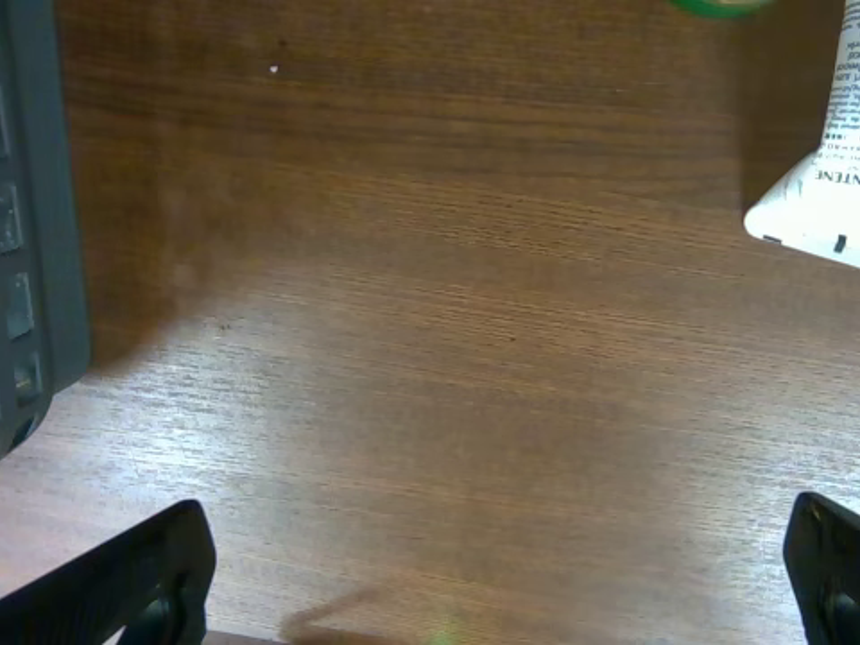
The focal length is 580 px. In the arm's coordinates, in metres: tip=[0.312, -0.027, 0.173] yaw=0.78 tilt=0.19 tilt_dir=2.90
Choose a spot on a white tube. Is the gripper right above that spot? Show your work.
White tube: at (857, 206)
Spot straight below the gripper: (540, 282)
Error right in the picture ≈ 0.113 m
Error up in the picture ≈ 0.042 m
Picture right, in the arm's axes = (cos(yaw), sin(yaw)) = (cos(0.78), sin(0.78)) = (0.711, 0.703)
Picture up, in the arm's axes = (-sin(yaw), cos(yaw)) = (-0.703, 0.711)
Move = error right × picture right + error up × picture up = 0.113 × (0.711, 0.703) + 0.042 × (-0.703, 0.711) = (0.051, 0.109) m
Goal = tip + move = (0.312, -0.027) + (0.051, 0.109) = (0.363, 0.082) m
Length of the move = √(0.051² + 0.109²) = 0.120 m
Lined up (within 0.02 m)? 0.120 ≥ 0.02, so no
